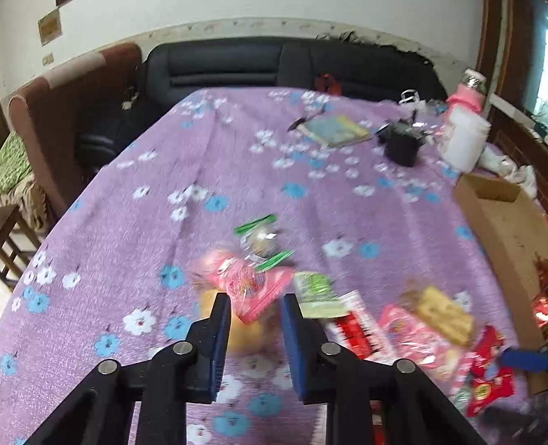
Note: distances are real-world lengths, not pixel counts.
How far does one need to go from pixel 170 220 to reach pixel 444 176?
15.97 inches

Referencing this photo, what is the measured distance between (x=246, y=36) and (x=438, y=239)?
5.206 ft

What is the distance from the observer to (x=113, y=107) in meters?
1.122

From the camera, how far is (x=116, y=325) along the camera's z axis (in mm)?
159

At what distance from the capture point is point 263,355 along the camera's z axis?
0.158m

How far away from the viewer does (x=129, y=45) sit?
1.139 metres

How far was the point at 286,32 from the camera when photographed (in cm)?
121.7

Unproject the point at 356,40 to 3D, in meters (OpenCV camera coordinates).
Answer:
(0.521, -1.107, 1.170)

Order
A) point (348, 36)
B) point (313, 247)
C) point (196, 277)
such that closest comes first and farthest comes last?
point (196, 277)
point (313, 247)
point (348, 36)

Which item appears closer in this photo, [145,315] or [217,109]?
[145,315]

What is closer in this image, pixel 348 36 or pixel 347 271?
pixel 347 271

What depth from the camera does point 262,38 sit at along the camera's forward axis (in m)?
1.163

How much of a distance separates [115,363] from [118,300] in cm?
14.4

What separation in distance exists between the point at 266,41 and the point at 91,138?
1.057 m

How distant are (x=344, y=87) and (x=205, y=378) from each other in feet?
4.804

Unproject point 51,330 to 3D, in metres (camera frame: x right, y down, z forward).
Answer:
(-0.194, 0.093, 0.138)

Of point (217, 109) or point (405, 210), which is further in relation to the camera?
point (217, 109)

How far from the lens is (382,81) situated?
3.861ft

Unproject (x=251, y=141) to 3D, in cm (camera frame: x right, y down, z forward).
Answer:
(-3.3, -12.3, 36.7)

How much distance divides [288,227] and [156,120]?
1256 millimetres

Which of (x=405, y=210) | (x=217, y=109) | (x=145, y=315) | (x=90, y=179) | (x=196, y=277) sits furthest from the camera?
(x=90, y=179)

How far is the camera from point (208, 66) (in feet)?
3.881

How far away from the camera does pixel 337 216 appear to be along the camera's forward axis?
260 millimetres
